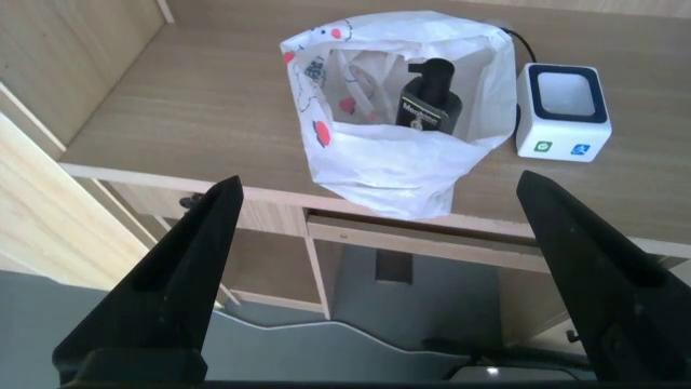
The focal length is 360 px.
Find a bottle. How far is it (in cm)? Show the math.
Location: (430, 106)
Opposite edges: (404, 88), (460, 100)
Apparent span = √((460 - 404)² + (100 - 88)²) = 57 px
True span ≈ 6.1 cm
Distance = focal length · true span / apparent span = 360 · 6.1 / 57 = 38.5 cm
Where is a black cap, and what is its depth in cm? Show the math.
Location: (437, 69)
Opposite edges: (429, 59), (440, 105)
Apparent span = √((440 - 429)² + (105 - 59)²) = 47 px
True span ≈ 4.8 cm
Distance = focal length · true span / apparent span = 360 · 4.8 / 47 = 36.8 cm
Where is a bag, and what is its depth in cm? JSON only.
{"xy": [392, 166], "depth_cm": 35.7}
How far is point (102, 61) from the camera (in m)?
0.509
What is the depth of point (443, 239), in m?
0.519
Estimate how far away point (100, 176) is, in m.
0.463
